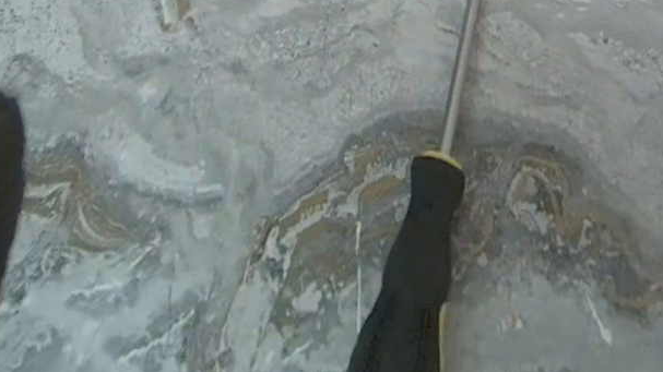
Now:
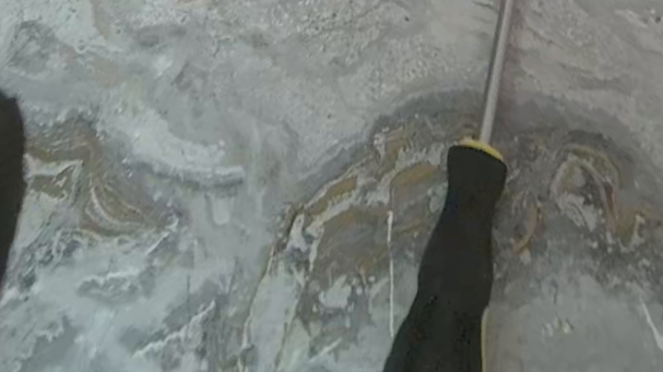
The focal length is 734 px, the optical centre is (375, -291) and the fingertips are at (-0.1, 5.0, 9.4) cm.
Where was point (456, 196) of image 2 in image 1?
[418, 203]
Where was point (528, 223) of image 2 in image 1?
[485, 229]
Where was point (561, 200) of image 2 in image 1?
[516, 207]
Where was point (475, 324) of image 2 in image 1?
[434, 320]
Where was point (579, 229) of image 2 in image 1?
[532, 233]
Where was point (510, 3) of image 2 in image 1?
[471, 28]
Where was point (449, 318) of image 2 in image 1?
[410, 310]
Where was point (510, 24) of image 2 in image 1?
[470, 47]
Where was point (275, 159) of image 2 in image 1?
[252, 177]
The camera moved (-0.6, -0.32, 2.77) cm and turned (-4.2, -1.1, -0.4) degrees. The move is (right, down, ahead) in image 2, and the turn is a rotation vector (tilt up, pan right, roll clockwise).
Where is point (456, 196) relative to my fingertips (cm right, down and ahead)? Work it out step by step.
Match in image 1: (418, 203)
Lens distortion: small
Without the rotation = (418, 203) rotated by (4.2, 1.1, 0.4) degrees = (427, 129)
Parallax in y = 129 − 196 = -67 px
Pixels from centre = 129 − (-291) = 420 px
Depth = (focal length × move down − pixels from centre × move ahead) ÷ parallax = (734 × (-0.32) − 420 × 2.77) ÷ (-67) = (-234.88 − 1163.4) ÷ (-67) = -1398.28 ÷ (-67) = 20.9 cm
Right of the camera ≈ 2.3 cm
Down from the camera ≈ 13.0 cm
From the fingertips = (right, down, depth) − fingertips = (2.3, 13.0, 20.9) − (-0.1, 5.0, 9.4) = (2.4, 8.0, 11.5) cm
If I closed now, would that point be between the fingertips? no
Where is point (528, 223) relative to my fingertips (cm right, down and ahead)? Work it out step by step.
Match in image 1: (485, 229)
Lens distortion: small
Without the rotation = (485, 229) rotated by (4.2, 1.1, 0.4) degrees = (491, 154)
Parallax in y = 154 − 223 = -69 px
Pixels from centre = 154 − (-291) = 445 px
Depth = (focal length × move down − pixels from centre × move ahead) ÷ parallax = (734 × (-0.32) − 445 × 2.77) ÷ (-69) = (-234.88 − 1232.65) ÷ (-69) = -1467.53 ÷ (-69) = 21.3 cm
Right of the camera ≈ 4.5 cm
Down from the camera ≈ 14.0 cm
From the fingertips = (right, down, depth) − fingertips = (4.5, 14.0, 21.3) − (-0.1, 5.0, 9.4) = (4.6, 9.0, 11.9) cm
If I closed now, would that point be between the fingertips? no
